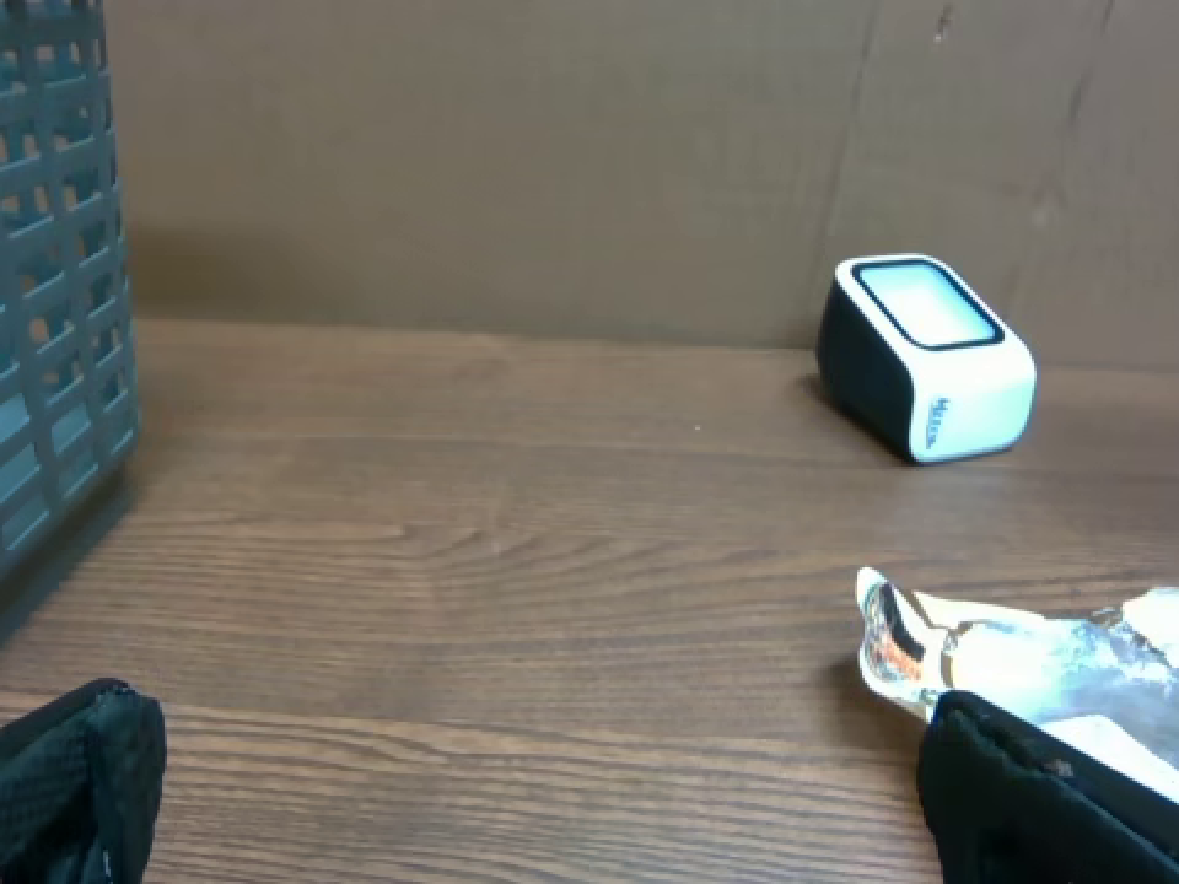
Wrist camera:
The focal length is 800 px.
[INFO] the scanner located at column 929, row 357 width across: 143mm
[INFO] range the scanner located at column 929, row 357 to the bag located at column 1118, row 664: 208mm
[INFO] more distant: the bag located at column 1118, row 664 or the scanner located at column 929, row 357: the scanner
